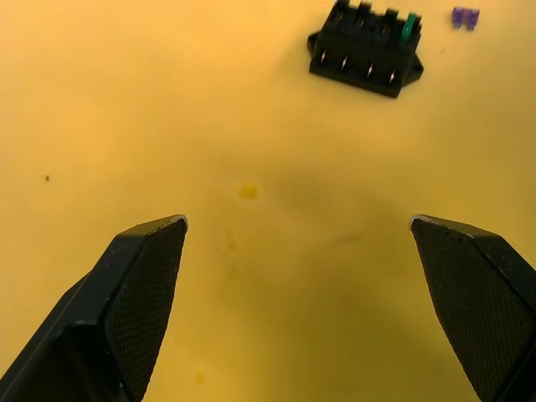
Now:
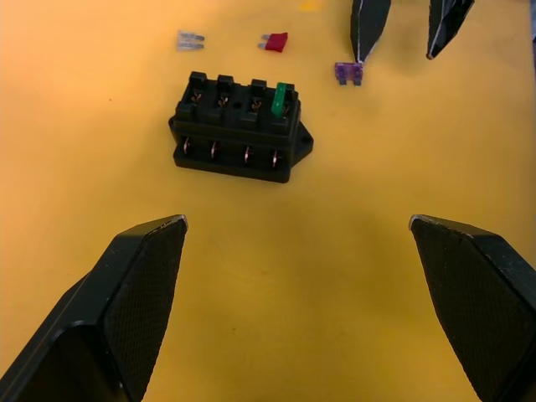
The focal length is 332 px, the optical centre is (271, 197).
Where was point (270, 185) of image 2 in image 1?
[381, 99]
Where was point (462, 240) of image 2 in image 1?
on the gripper
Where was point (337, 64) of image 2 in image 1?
[455, 9]
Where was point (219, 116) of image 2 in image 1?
[357, 34]
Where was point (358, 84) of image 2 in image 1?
[471, 29]
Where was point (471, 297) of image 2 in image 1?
on the gripper
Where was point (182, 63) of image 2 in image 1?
out of view
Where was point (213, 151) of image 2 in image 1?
[344, 63]
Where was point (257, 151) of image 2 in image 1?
[379, 68]
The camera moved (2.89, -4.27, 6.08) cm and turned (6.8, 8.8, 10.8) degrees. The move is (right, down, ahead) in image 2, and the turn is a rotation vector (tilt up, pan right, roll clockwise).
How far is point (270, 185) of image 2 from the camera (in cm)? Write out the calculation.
In image 1: (381, 99)
Lens distortion: small
Corrected for the turn = (381, 99) rotated by (-6.8, -8.8, -10.8) degrees = (309, 130)
Parallax in y = 130 - 185 = -55 px
Pixels from centre = 130 - 197 = -67 px
Depth = (focal length · move down - pixels from centre · move ahead) / parallax = (332 · (-4.27) - (-67) · 6.08) / (-55) = (-1417.64 - (-407.36)) / (-55) = -1010.28 / (-55) = 18.4 cm
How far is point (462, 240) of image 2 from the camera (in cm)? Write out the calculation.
In image 1: it moves with the camera, so can't triangulate
Depth by eye ≈ 7.7 cm
